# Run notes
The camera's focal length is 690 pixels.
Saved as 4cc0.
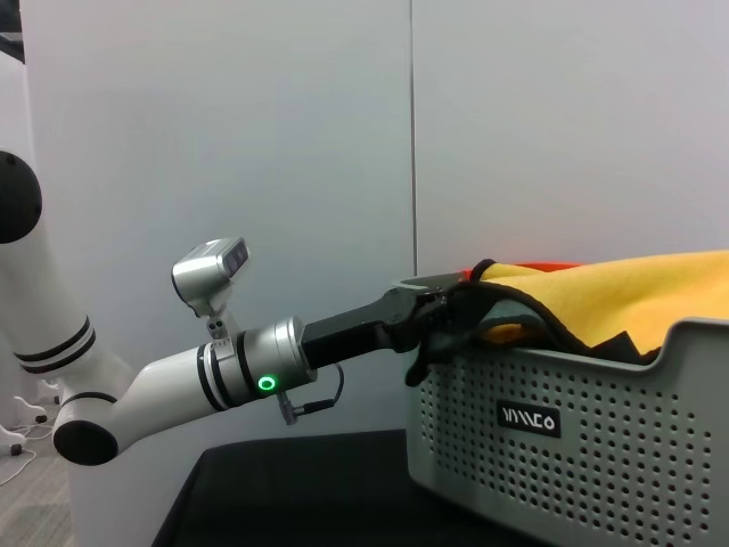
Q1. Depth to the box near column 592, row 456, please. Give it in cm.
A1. 49.8 centimeters from the camera.

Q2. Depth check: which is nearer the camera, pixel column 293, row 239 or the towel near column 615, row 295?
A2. the towel near column 615, row 295

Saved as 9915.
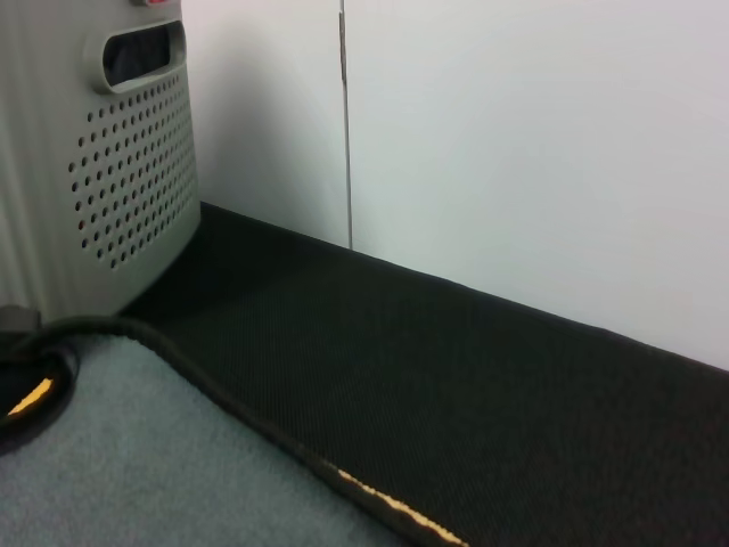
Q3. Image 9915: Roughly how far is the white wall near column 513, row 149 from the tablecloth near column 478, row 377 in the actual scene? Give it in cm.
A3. Somewhere around 13.6 centimeters.

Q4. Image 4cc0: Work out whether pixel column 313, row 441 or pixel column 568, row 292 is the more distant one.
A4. Farther: pixel column 313, row 441

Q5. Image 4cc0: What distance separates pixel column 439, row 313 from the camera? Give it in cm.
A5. Estimated at 55.3 centimeters.

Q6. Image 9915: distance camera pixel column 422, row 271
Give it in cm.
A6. I'd estimate 48.1 centimeters.

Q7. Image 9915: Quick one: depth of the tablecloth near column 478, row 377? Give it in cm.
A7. That's 34.9 centimeters.

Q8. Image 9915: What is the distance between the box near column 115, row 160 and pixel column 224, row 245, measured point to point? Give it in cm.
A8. approx 14.3 centimeters

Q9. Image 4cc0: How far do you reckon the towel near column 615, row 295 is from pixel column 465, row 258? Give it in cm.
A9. roughly 23.7 centimeters

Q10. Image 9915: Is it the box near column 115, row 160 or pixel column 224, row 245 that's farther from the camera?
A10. Pixel column 224, row 245 is more distant.

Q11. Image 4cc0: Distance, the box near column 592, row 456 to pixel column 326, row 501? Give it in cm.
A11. Somewhere around 26.8 centimeters.

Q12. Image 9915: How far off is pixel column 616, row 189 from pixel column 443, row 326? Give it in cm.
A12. Best guess: 12.0 centimeters.

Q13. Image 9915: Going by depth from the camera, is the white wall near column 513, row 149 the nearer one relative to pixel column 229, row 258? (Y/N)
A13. Y

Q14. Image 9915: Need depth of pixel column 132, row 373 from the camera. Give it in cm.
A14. 34.9 centimeters, roughly.

